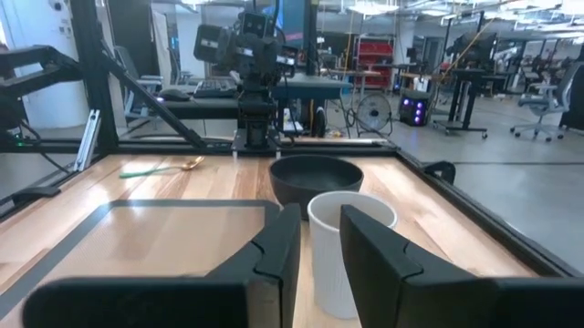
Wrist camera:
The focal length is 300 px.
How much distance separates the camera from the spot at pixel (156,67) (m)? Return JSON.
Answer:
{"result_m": 3.694}
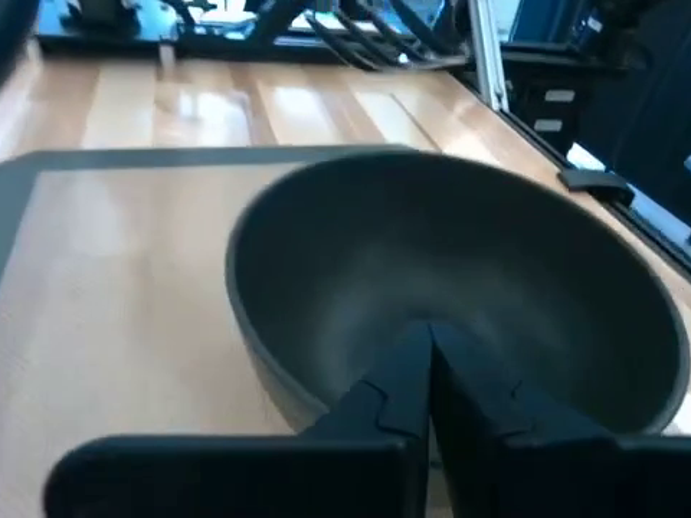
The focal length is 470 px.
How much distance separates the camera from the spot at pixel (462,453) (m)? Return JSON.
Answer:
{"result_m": 0.074}
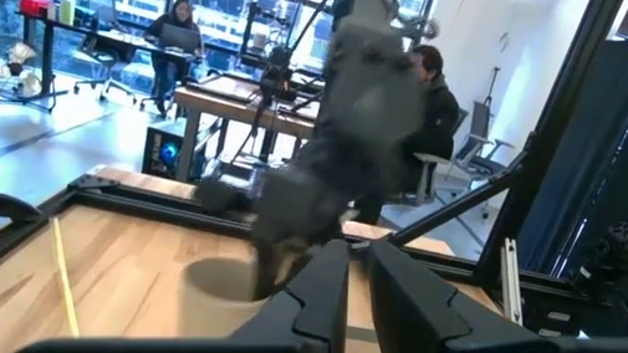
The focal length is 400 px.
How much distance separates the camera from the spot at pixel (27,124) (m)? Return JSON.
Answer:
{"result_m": 3.512}
